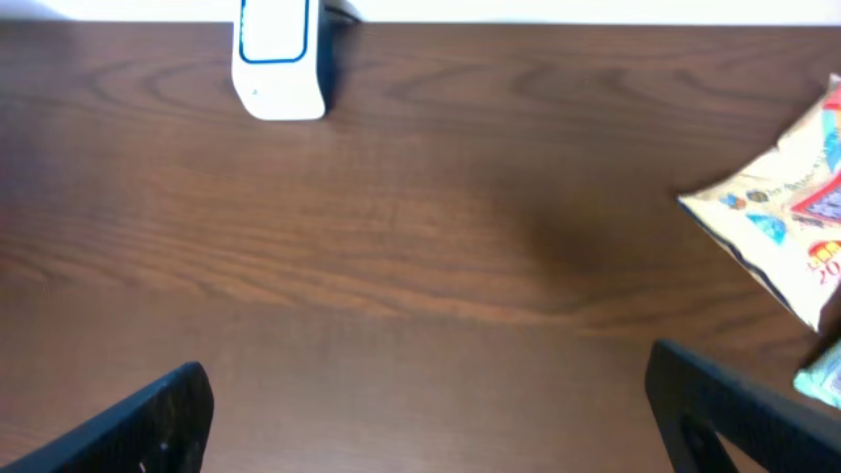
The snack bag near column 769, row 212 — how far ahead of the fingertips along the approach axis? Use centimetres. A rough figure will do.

About 24 centimetres along the axis.

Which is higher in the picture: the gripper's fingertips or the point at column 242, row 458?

The gripper's fingertips are higher in the picture.

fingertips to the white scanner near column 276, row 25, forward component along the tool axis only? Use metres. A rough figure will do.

0.39 metres from the fingertips.

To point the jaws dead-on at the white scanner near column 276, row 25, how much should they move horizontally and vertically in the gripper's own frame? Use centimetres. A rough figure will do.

It's 14 centimetres left and 9 centimetres up.

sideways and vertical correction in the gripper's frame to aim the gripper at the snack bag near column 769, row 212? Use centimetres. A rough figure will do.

Move the gripper 28 centimetres right and 5 centimetres down.

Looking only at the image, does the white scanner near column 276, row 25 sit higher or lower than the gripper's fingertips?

The white scanner near column 276, row 25 is higher in the image.

